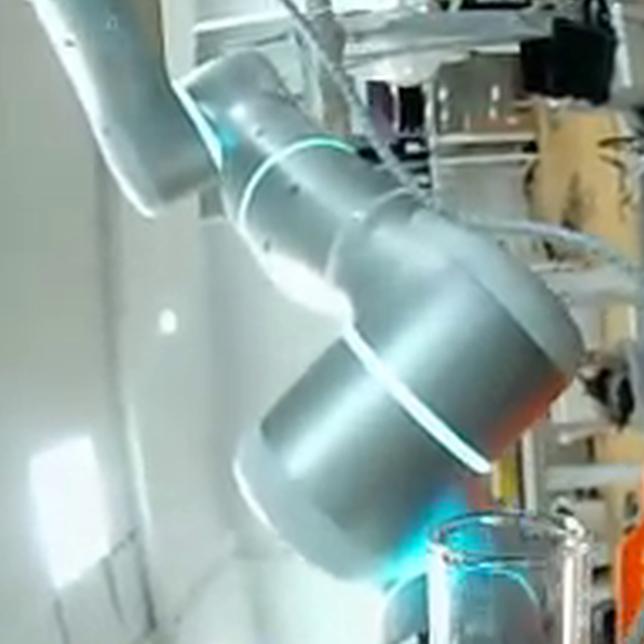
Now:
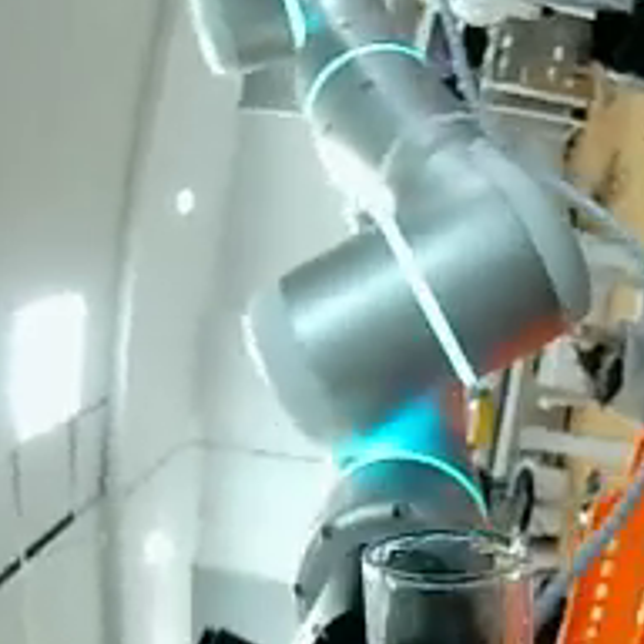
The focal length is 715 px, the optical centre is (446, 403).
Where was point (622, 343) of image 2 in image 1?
[624, 362]
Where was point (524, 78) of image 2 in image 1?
[468, 126]
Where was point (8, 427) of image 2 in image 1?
[43, 580]
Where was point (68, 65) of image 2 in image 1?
[23, 214]
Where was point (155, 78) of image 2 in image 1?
[112, 209]
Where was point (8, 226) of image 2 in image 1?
[0, 384]
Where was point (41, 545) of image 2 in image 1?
out of view
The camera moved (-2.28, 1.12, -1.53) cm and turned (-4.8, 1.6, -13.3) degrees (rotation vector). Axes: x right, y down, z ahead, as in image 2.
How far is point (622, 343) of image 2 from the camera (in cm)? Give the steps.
Match in image 1: (624, 362)
Lens distortion: small
Corrected for the turn = (624, 362) rotated by (4.8, -1.6, 13.3) degrees = (616, 342)
Parallax in x = 616 - 622 = -6 px, too small to triangulate
Depth: about 249.9 cm
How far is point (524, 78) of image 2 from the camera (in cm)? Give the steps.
Match in image 1: (468, 126)
Lens distortion: too large to triangulate
Depth: about 433.8 cm
